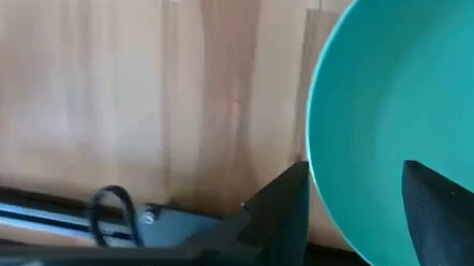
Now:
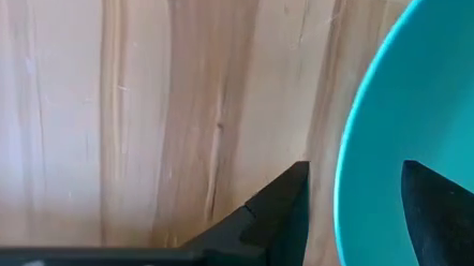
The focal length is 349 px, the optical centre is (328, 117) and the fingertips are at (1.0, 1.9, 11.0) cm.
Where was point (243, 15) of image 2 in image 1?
[249, 30]
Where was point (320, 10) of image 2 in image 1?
[297, 23]
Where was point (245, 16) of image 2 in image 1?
[250, 30]
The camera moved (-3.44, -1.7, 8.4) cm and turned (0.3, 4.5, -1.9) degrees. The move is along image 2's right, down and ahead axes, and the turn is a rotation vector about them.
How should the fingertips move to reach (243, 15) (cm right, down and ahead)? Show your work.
Match in image 1: (249, 30)
Lens distortion: small
Corrected for the turn = (249, 30) rotated by (-0.3, -4.5, 1.9) degrees = (223, 27)
Parallax in x = 223 - 243 = -20 px
Pixels from centre = 223 - 328 = -105 px
Depth = (focal length × move right - pixels from centre × move ahead) / parallax = (349 × (-3.44) - (-105) × 8.4) / (-20) = (-1200.56 - (-882)) / (-20) = -318.56 / (-20) = 15.9 cm
Right of the camera = (x - centre x) × depth / focal length = (243 - 328) × 15.9 / 349 = -3.9 cm
Down from the camera = (y - centre y) × depth / focal length = (15 - 117) × 15.9 / 349 = -4.6 cm
Offset = (right, down, depth) - fingertips = (-3.9, -4.6, 15.9) - (1.0, 1.9, 11.0) = (-4.9, -6.5, 4.9) cm
Between the fingers? no
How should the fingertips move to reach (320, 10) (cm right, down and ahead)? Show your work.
Match in image 1: (297, 23)
Lens distortion: small
Corrected for the turn = (297, 23) rotated by (-0.3, -4.5, 1.9) degrees = (272, 23)
Parallax in x = 272 - 320 = -48 px
Pixels from centre = 272 - 328 = -56 px
Depth = (focal length × move right - pixels from centre × move ahead) / parallax = (349 × (-3.44) - (-56) × 8.4) / (-48) = (-1200.56 - (-470.4)) / (-48) = -730.16 / (-48) = 15.2 cm
Right of the camera = (x - centre x) × depth / focal length = (320 - 328) × 15.2 / 349 = -0.3 cm
Down from the camera = (y - centre y) × depth / focal length = (10 - 117) × 15.2 / 349 = -4.7 cm
Offset = (right, down, depth) - fingertips = (-0.3, -4.7, 15.2) - (1.0, 1.9, 11.0) = (-1.3, -6.6, 4.2) cm
Between the fingers? no
